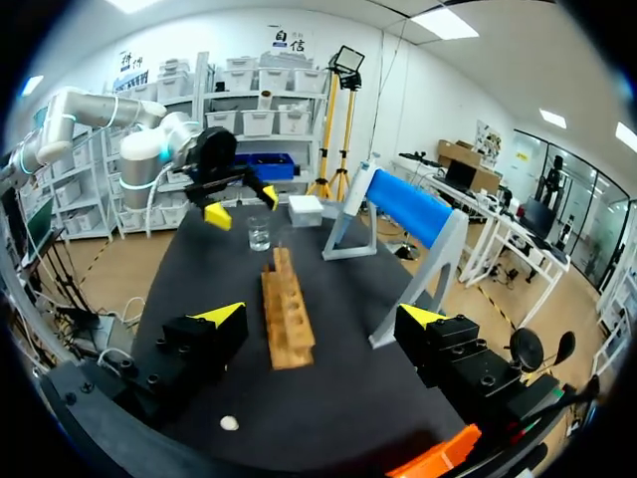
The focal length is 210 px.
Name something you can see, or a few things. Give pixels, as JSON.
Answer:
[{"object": "beaker", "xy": [259, 234]}]

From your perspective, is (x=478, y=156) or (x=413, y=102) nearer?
(x=413, y=102)

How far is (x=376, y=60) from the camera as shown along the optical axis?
194.4 centimetres

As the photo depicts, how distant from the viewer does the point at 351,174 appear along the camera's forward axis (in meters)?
2.69

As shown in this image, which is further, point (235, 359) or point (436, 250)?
point (235, 359)

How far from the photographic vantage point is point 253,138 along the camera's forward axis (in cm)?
165.6

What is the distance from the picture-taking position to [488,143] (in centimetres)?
312.1

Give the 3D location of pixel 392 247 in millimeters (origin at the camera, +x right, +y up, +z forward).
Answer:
(715, -146, 2075)

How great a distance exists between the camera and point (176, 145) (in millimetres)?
306

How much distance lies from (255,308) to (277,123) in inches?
70.02

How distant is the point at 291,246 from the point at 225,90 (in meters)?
1.74

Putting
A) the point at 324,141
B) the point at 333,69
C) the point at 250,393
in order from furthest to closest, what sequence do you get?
the point at 324,141 > the point at 333,69 > the point at 250,393

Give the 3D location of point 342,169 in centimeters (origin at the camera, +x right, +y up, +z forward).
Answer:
(21.0, 67.0, 214.5)

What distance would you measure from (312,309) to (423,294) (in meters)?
0.28

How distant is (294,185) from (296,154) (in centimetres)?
38.1

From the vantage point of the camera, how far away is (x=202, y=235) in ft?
2.00

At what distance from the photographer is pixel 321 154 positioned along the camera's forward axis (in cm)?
190.6

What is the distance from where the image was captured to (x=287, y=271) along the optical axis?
0.40 meters
